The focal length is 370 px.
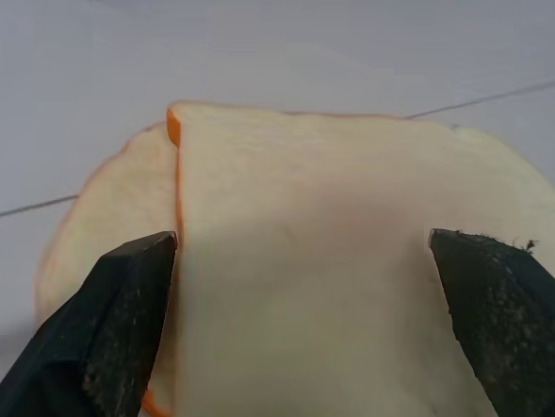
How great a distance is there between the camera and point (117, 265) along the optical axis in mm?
72

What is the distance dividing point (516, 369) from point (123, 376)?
0.071m

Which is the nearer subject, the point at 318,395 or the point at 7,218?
the point at 318,395

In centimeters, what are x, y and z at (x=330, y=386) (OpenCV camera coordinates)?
(1.2, 4.1, 8.4)

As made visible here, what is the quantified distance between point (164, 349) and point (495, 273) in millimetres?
73

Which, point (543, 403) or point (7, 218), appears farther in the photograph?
point (7, 218)

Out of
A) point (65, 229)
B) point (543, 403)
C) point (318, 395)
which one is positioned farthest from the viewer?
point (65, 229)

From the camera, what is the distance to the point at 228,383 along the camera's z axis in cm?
8.1

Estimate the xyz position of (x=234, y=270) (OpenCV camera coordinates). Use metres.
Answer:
(-0.011, 0.016, 0.096)

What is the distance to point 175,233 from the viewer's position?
0.111 meters

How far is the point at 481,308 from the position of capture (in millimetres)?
77

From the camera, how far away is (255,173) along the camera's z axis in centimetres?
12.2

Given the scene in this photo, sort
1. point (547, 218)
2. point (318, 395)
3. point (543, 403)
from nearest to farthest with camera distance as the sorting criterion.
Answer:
point (543, 403) → point (318, 395) → point (547, 218)

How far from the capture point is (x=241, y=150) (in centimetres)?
12.7

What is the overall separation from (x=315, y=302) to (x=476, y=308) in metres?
0.036

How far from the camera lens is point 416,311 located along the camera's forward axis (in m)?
0.097

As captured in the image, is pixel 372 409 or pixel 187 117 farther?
pixel 187 117

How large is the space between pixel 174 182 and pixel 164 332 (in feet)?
0.172

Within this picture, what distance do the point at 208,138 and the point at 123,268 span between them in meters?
0.068

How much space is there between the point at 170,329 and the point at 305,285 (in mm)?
35

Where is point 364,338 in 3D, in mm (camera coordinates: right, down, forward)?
(21, 32, 91)

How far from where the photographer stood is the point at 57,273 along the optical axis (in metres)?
0.100

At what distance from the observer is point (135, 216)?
11.4cm
